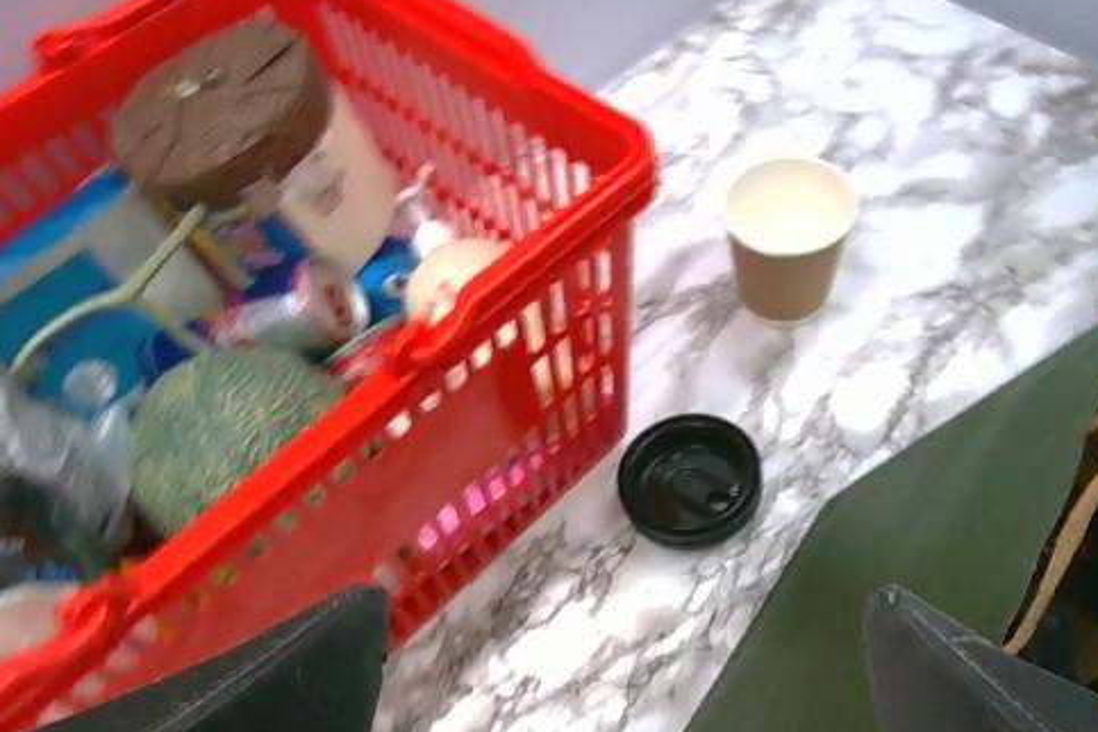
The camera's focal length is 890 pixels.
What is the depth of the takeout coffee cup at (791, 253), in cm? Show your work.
True span ≈ 10.9 cm
Edges: (791, 157), (791, 321)
Span in the image = 321 - 157 = 164 px
Distance from the camera = focal length · true span / span in the image = 890 · 10.9 / 164 = 59.2 cm
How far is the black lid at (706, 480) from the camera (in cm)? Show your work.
True span ≈ 8.8 cm
Edges: (619, 480), (760, 480)
Span in the image = 760 - 619 = 141 px
Distance from the camera = focal length · true span / span in the image = 890 · 8.8 / 141 = 55.5 cm
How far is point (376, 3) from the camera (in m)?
0.477
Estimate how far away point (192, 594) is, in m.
0.360
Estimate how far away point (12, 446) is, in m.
0.428
